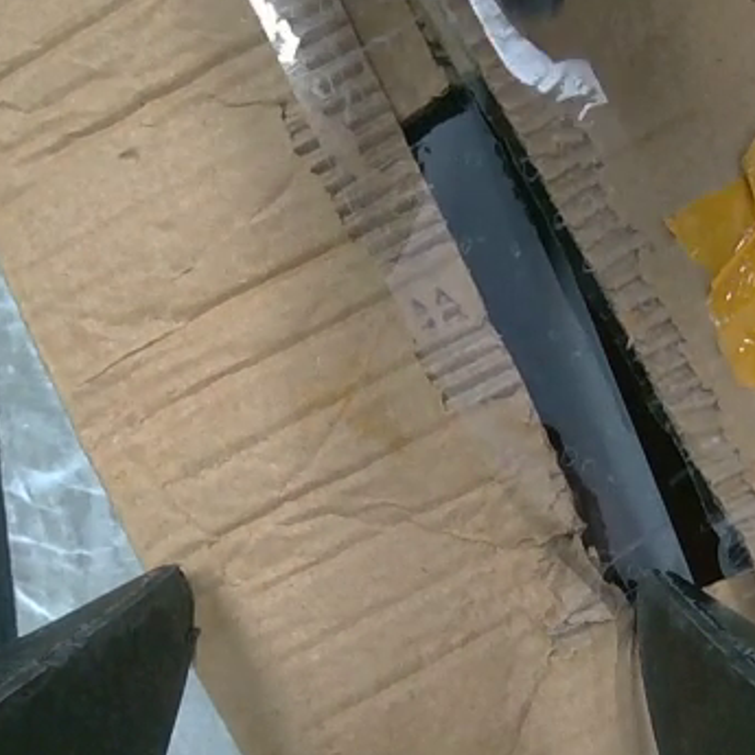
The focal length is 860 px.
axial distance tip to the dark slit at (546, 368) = 2.4 centimetres
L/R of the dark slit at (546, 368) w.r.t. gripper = right
